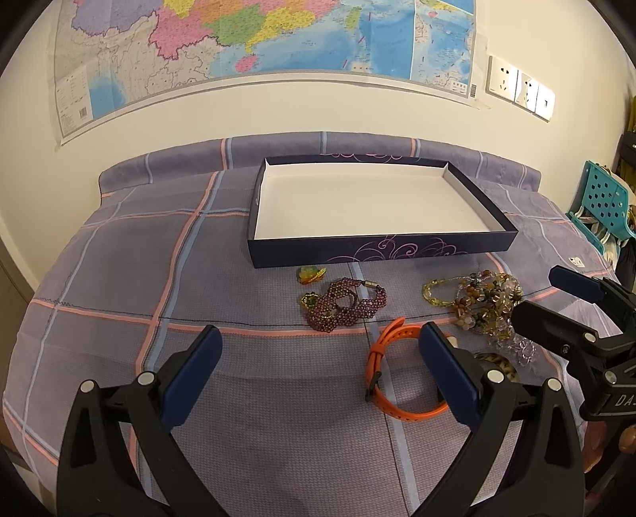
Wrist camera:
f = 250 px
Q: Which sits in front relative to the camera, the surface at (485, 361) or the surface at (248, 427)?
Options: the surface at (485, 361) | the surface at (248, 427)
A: the surface at (248, 427)
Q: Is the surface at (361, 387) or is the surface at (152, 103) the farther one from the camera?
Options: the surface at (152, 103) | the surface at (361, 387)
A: the surface at (152, 103)
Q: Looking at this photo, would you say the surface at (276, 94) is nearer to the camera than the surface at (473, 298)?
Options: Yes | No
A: No
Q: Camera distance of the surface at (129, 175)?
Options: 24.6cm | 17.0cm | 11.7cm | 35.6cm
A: 35.6cm
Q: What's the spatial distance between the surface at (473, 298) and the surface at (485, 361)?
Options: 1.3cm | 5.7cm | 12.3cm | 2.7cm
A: 5.7cm
